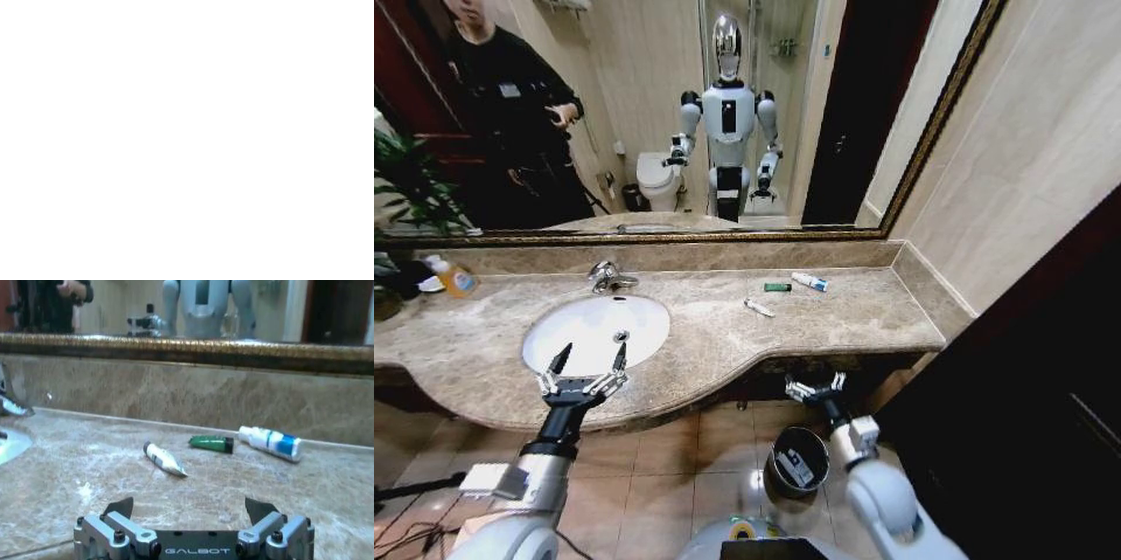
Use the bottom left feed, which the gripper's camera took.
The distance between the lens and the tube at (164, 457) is 44.5 centimeters.
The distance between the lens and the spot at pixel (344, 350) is 54.6 centimeters.
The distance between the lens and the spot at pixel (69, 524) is 29.8 centimeters.
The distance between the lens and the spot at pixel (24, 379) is 74.5 centimeters.
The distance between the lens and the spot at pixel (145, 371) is 66.0 centimeters.
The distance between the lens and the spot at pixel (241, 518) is 33.2 centimeters.
